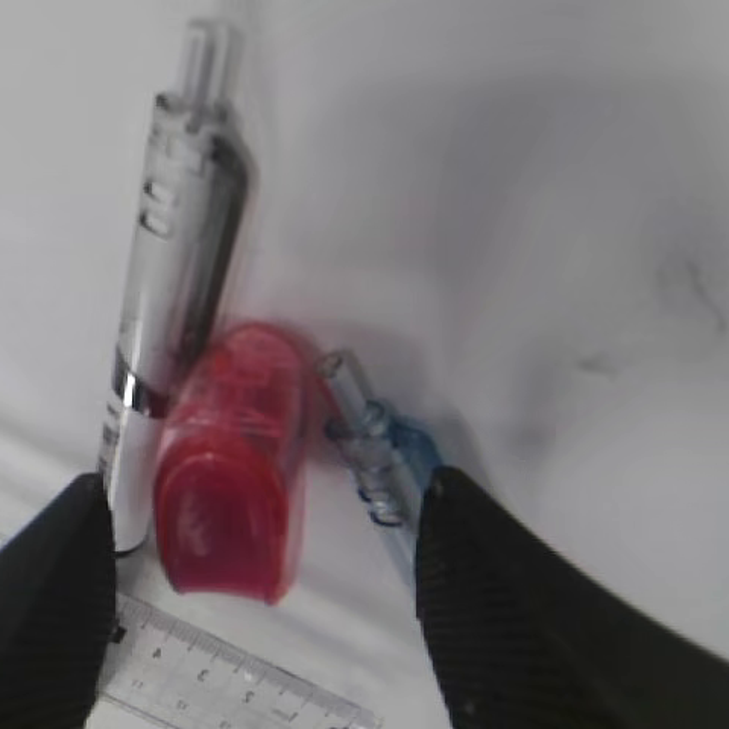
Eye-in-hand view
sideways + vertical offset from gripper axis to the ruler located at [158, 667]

2.0 cm to the left / 4.9 cm down

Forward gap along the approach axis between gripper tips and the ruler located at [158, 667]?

0.9 cm

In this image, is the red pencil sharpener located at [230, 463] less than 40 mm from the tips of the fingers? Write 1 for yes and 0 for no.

1

